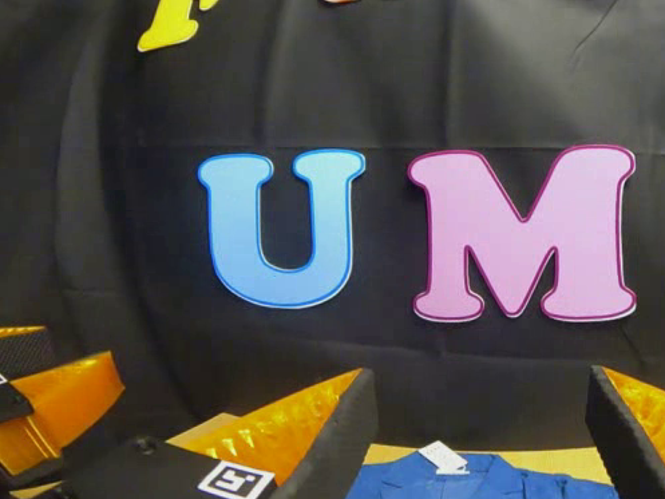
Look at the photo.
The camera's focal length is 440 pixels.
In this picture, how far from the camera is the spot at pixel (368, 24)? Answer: 64.4cm.
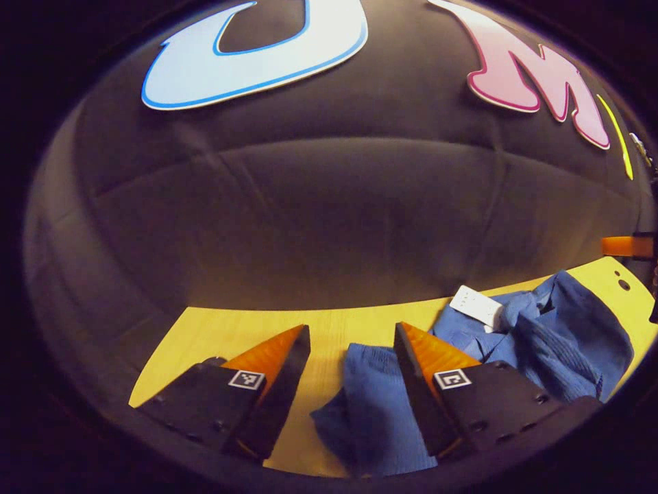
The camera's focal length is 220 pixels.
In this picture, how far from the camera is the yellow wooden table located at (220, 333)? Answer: 35.1cm.
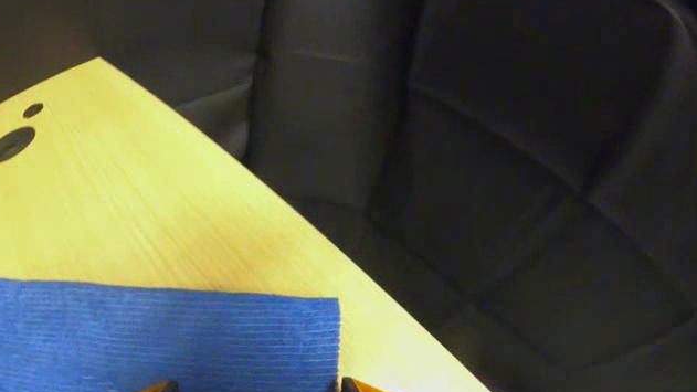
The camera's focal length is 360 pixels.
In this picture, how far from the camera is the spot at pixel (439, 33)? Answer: 52.1cm.
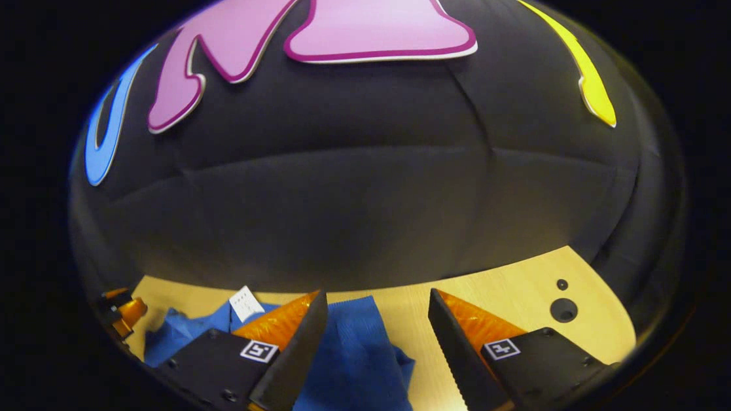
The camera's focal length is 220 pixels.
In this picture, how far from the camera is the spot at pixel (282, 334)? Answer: 8.2cm.
